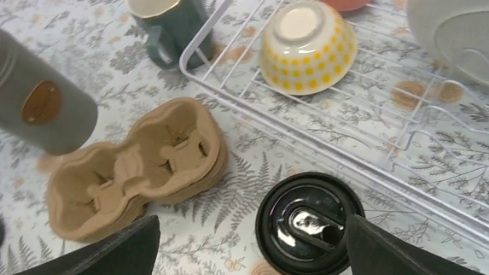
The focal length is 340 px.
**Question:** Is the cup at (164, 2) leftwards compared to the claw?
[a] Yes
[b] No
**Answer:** [a]

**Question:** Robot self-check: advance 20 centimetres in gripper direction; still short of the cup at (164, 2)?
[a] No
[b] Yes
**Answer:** [b]

